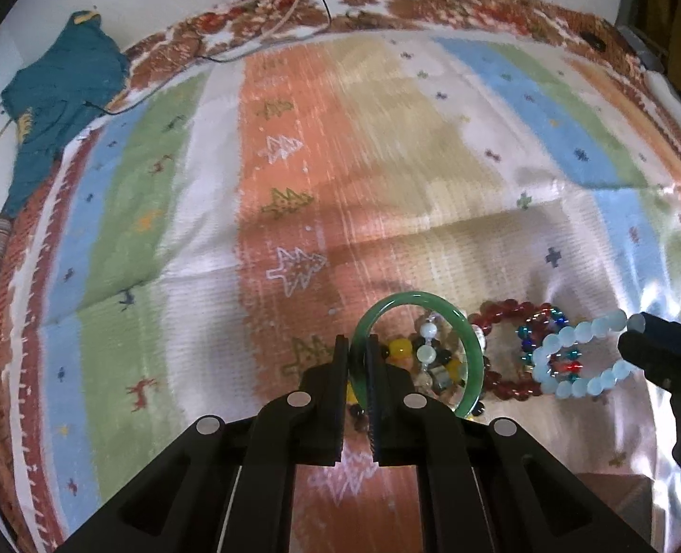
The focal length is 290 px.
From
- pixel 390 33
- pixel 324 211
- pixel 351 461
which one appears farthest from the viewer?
pixel 390 33

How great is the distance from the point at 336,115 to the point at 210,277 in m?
0.20

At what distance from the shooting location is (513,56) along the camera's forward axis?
343 mm

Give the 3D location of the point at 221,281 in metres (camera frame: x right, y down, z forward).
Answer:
(-0.085, 0.004, 0.197)

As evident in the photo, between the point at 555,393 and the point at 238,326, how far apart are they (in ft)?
0.70

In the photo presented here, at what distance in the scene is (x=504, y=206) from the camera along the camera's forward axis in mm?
203

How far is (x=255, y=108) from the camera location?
28.5 centimetres

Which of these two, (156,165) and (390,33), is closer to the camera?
(156,165)

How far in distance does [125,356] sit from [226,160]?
20.0 centimetres

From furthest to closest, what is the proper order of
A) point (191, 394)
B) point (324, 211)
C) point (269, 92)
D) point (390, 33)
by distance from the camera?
point (390, 33) > point (269, 92) > point (324, 211) > point (191, 394)

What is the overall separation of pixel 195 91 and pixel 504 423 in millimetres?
489

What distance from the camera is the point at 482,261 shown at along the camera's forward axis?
18.8cm

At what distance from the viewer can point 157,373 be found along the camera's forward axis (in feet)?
0.56

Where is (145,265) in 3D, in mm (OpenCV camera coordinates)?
(-168, -9, 209)

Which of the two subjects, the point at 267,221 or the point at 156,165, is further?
the point at 156,165

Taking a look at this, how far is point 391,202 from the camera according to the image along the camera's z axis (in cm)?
21.5

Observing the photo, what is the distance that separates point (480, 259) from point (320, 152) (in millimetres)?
165

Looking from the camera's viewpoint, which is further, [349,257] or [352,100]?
[352,100]

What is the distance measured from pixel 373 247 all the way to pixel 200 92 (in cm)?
35.8

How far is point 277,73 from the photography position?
318mm

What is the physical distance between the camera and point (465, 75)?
0.981 ft

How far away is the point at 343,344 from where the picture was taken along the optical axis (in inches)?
4.56

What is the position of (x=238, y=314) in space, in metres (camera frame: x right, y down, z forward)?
(-0.068, 0.025, 0.186)
